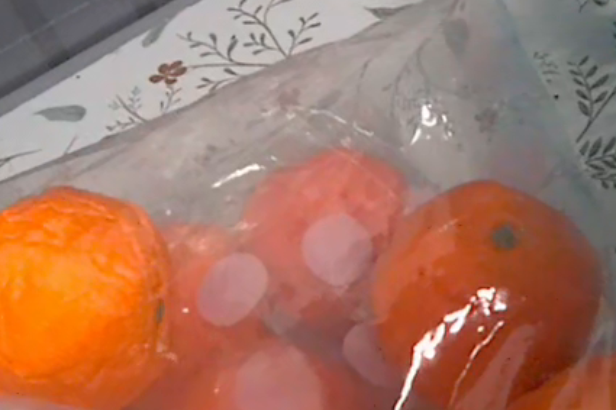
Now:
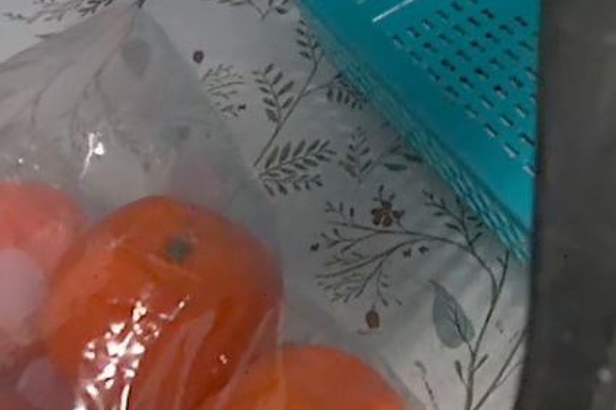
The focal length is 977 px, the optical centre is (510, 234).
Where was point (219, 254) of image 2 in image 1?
[544, 246]
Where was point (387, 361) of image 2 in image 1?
out of view
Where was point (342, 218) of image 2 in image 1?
out of view
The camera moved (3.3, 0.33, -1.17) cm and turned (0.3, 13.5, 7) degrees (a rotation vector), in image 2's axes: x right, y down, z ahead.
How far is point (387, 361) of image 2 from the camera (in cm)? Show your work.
In image 1: out of view, so can't triangulate
Depth ≈ 38.1 cm
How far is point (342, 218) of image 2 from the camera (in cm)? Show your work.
In image 1: out of view, so can't triangulate
Depth ≈ 42.3 cm
